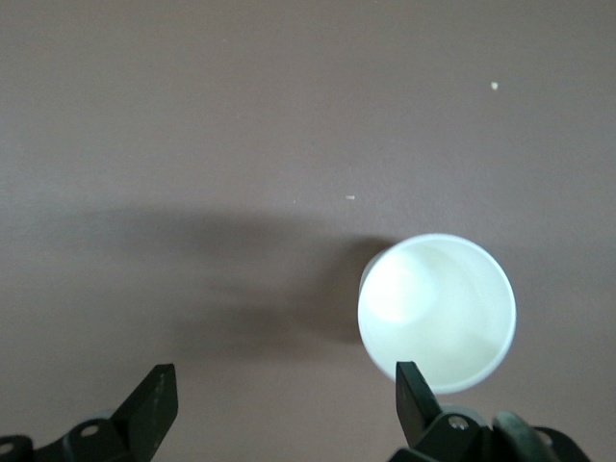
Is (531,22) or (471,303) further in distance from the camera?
(531,22)

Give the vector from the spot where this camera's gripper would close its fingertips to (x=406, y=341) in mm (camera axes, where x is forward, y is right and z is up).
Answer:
(88, 76, -14)

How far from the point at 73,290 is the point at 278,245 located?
154 millimetres

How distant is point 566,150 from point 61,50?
37.1cm

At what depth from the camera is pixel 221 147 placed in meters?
0.267

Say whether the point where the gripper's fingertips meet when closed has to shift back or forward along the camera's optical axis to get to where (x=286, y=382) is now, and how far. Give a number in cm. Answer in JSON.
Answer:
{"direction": "forward", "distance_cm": 10.4}

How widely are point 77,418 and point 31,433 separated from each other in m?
0.036

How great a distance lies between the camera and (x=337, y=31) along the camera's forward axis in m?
0.265

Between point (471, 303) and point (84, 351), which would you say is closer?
point (471, 303)

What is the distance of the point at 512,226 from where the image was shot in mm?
264

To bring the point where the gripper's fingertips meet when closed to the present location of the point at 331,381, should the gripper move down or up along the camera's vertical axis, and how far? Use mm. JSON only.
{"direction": "down", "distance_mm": 48}

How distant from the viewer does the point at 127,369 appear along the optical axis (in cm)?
27.0

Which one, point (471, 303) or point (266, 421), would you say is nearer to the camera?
point (471, 303)

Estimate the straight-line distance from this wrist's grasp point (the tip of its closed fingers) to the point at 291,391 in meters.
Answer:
0.118

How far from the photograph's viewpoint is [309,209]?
26.6 cm

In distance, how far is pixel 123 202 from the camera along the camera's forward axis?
26.9 centimetres

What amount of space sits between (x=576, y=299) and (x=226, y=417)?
10.45 inches

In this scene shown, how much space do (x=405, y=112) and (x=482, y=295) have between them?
13.5 cm

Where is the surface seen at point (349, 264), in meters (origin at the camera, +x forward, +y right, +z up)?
(0.266, 0.028, -0.023)

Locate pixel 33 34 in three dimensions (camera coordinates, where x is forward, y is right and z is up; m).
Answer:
(0.269, -0.201, 0.144)

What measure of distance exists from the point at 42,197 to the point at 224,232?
137 millimetres

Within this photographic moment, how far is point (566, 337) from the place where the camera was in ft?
0.867

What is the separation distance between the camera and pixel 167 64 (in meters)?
0.267

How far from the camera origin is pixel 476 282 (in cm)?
22.8

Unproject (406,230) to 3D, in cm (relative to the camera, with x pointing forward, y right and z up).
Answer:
(26.5, 6.9, 0.1)
